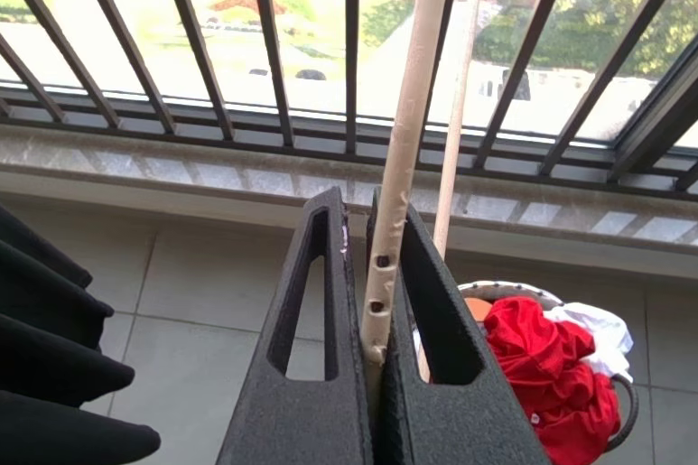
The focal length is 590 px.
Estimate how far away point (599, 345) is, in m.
0.99
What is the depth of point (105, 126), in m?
1.27
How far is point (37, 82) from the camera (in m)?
1.21
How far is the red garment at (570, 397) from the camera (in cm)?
90.7
